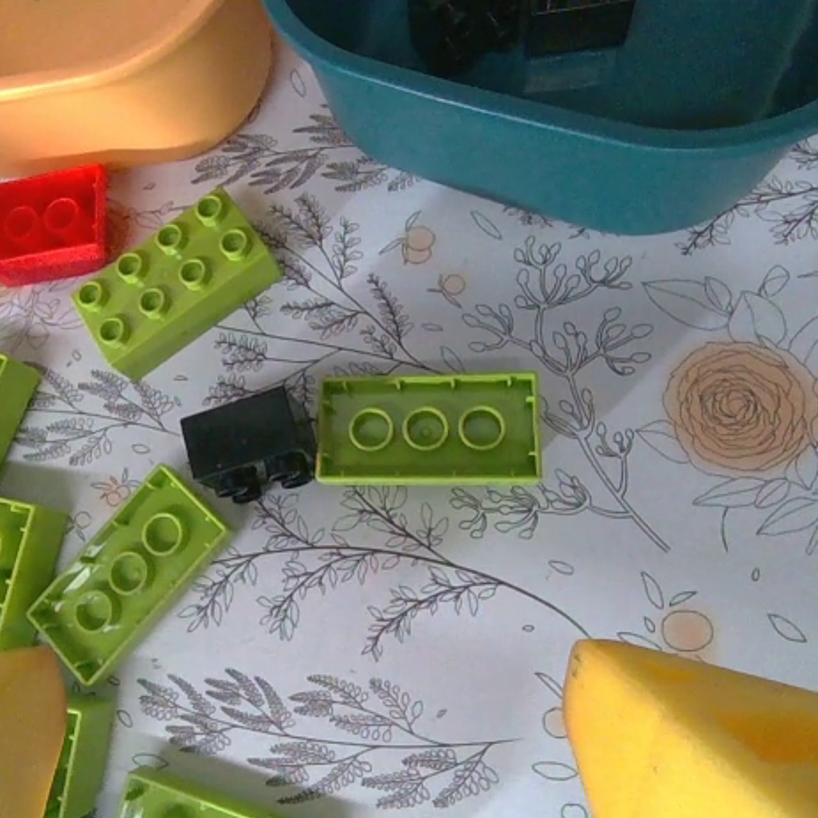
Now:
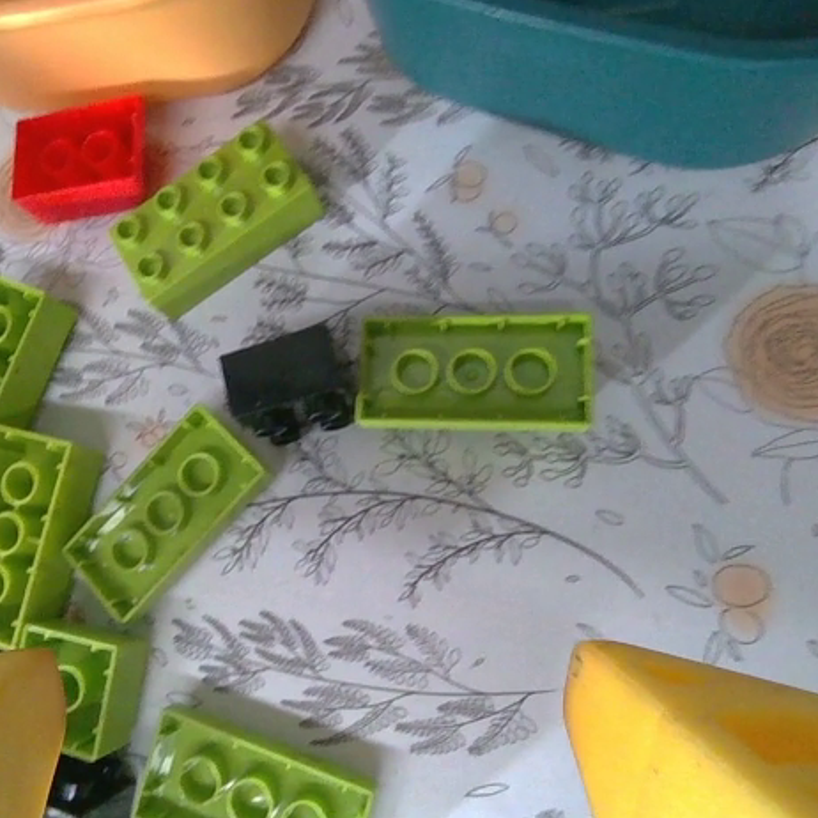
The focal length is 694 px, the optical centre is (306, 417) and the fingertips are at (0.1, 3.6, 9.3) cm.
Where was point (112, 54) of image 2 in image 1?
[76, 125]
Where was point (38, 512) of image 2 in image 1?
[1, 575]
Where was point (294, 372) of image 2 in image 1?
[255, 432]
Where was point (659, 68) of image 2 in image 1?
[586, 150]
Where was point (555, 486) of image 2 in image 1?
[508, 537]
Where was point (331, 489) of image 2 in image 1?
[293, 545]
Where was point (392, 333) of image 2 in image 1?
[349, 392]
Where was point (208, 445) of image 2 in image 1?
[171, 504]
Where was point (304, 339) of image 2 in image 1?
[264, 400]
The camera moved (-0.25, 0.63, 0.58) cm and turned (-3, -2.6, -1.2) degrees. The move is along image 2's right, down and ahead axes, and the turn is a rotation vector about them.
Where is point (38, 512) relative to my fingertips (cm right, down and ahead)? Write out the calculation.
Match in image 1: (1, 575)
Lens distortion: small
Without the rotation = (1, 575) rotated by (3, 2.6, 1.2) degrees = (38, 529)
Disparity in y = 529 - 512 = 17 px
Pixels from centre = 529 - 417 = 112 px
Depth = (focal length * move down - pixels from centre * move ahead) / disparity = (694 * 0.63 - 112 * 0.58) / 17 = (437.22 - 64.96) / 17 = 372.26 / 17 = 21.9 cm
Right of the camera = (x - centre x) * depth / focal length = (38 - 306) * 21.9 / 694 = -8.5 cm
Down from the camera = (y - centre y) * depth / focal length = (512 - 417) * 21.9 / 694 = 3.0 cm
From the fingertips = (right, down, depth) - fingertips = (-8.5, 3.0, 21.9) - (0.1, 3.6, 9.3) = (-8.6, -0.6, 12.6) cm
Between the fingers? no
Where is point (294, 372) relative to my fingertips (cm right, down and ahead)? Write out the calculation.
Match in image 1: (255, 432)
Lens distortion: small
Without the rotation = (255, 432) rotated by (3, 2.6, 1.2) degrees = (287, 395)
Disparity in y = 395 - 372 = 23 px
Pixels from centre = 395 - 417 = -22 px
Depth = (focal length * move down - pixels from centre * move ahead) / disparity = (694 * 0.63 - (-22) * 0.58) / 23 = (437.22 - (-12.76)) / 23 = 449.98 / 23 = 19.6 cm
Right of the camera = (x - centre x) * depth / focal length = (294 - 306) * 19.6 / 694 = -0.3 cm
Down from the camera = (y - centre y) * depth / focal length = (372 - 417) * 19.6 / 694 = -1.3 cm
From the fingertips = (right, down, depth) - fingertips = (-0.3, -1.3, 19.6) - (0.1, 3.6, 9.3) = (-0.4, -4.9, 10.3) cm
Between the fingers? no
